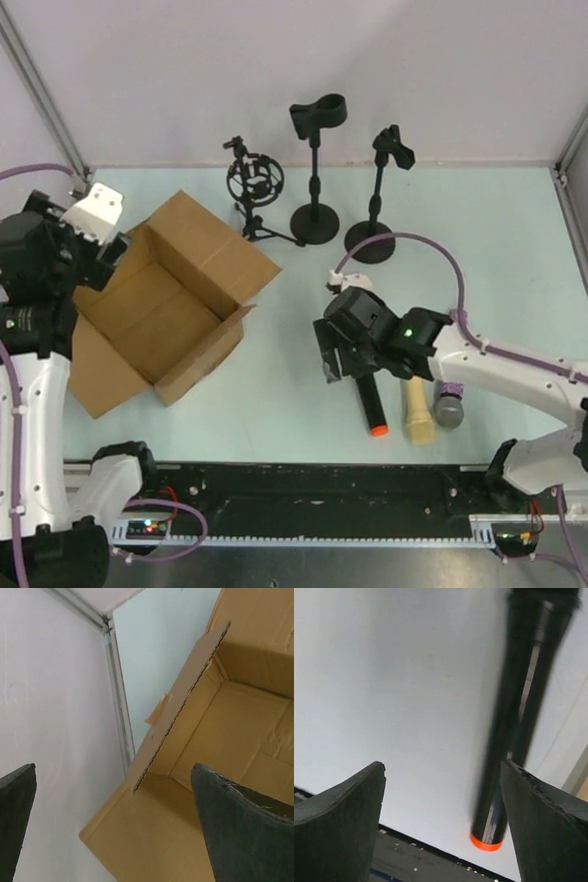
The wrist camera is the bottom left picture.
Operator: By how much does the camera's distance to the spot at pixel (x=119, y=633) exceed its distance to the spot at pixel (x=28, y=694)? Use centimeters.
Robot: 19.3 cm
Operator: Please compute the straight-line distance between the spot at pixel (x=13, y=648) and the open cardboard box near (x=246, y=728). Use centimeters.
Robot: 38.6 cm
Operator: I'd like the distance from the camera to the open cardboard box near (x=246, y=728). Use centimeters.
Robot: 40.9 cm
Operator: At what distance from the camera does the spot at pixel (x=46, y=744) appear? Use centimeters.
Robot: 40.9 cm
